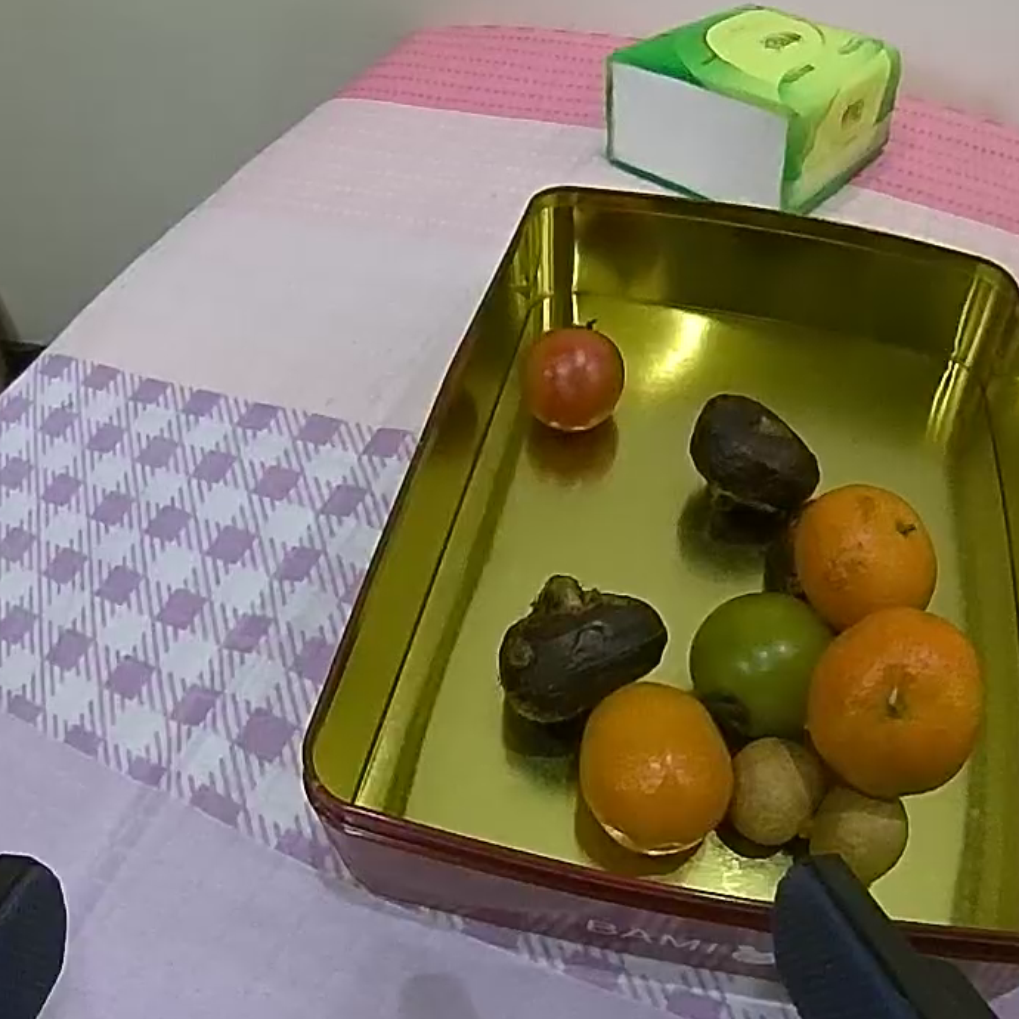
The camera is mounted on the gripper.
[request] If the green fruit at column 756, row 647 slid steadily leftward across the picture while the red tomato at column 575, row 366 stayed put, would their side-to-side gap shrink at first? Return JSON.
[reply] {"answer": "yes"}
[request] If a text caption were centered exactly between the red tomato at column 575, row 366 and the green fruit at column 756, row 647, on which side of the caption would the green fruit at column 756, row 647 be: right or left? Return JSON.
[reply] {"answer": "right"}
